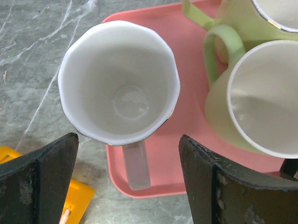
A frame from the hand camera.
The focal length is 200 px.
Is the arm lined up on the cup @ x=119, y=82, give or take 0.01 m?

Nope.

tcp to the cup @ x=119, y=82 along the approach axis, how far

Approx. 8.4 cm.

